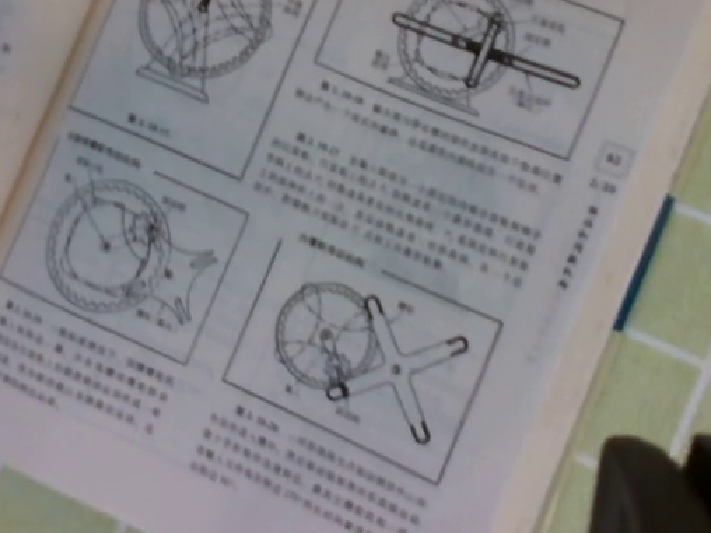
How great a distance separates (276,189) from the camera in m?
0.266

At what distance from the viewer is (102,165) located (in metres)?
0.275

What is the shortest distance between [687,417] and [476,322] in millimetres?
65

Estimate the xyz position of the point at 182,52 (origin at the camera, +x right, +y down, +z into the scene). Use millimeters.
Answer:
(-56, -69, 273)

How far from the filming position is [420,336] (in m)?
0.259

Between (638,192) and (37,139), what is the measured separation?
19.0 cm

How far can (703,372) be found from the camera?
0.250m

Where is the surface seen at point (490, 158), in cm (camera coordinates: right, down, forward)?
(4.2, -3.3, 26.3)

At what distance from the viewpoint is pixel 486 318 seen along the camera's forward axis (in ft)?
0.846

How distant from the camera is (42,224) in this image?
278 millimetres

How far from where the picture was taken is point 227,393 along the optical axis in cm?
26.3

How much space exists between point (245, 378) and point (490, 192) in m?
0.095

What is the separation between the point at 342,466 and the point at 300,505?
1.8cm

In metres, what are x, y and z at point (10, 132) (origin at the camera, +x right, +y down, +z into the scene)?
(-0.111, -0.043, 0.273)

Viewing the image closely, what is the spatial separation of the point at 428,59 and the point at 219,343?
11.0 centimetres

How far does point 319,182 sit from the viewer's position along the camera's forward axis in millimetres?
266

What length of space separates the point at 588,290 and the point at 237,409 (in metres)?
0.113

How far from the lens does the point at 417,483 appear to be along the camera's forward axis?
255mm
